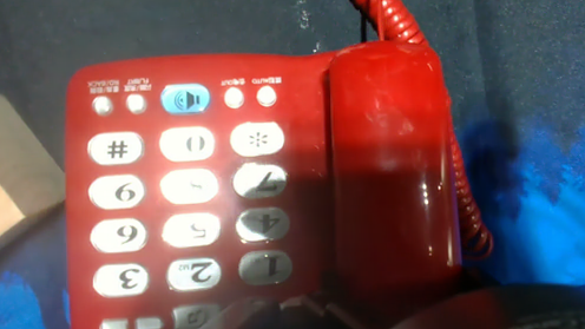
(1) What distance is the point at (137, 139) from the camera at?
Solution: around 23.2 centimetres
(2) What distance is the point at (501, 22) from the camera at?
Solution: around 26.5 centimetres
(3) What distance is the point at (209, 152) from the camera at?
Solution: around 23.2 centimetres
